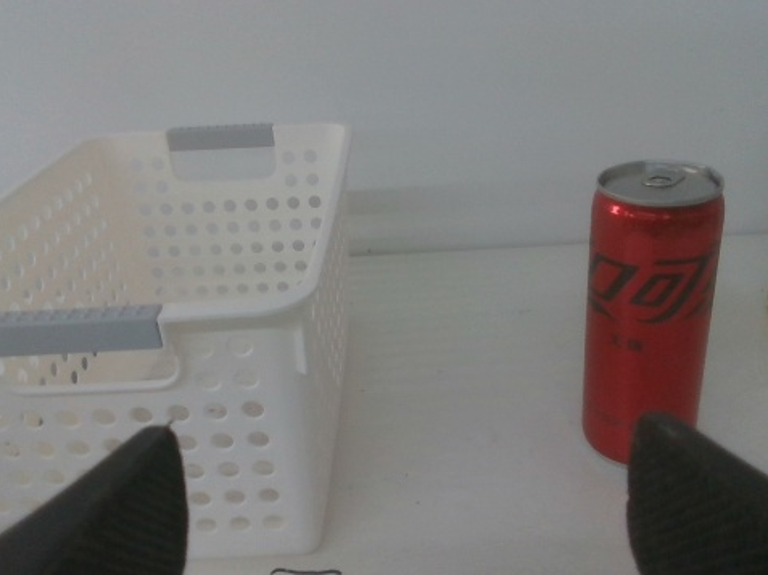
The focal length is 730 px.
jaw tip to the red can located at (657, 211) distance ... 22.0 cm
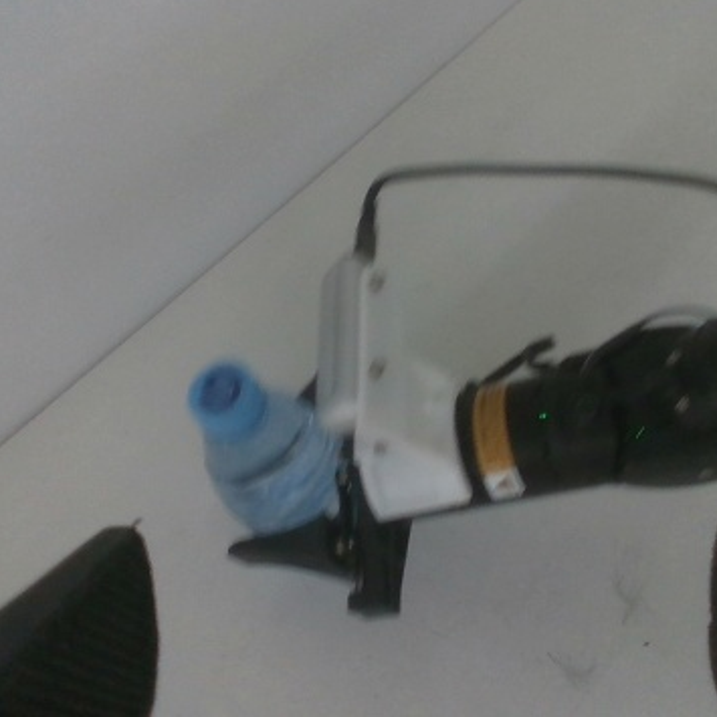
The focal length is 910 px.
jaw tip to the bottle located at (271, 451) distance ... 30.2 cm
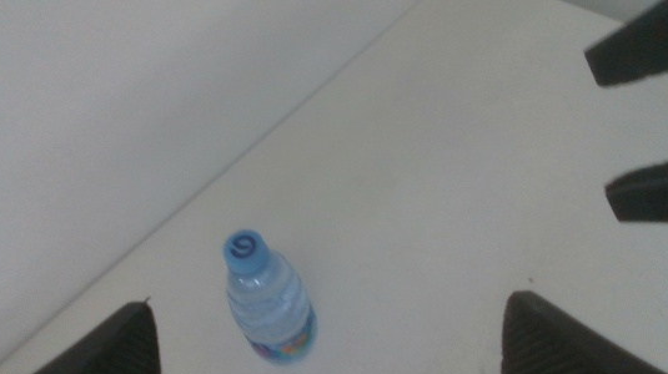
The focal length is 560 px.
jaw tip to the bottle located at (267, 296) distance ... 32.6 cm
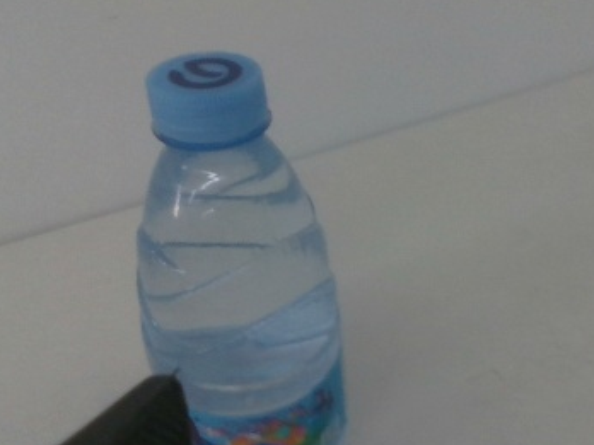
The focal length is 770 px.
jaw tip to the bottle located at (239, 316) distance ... 12.4 cm
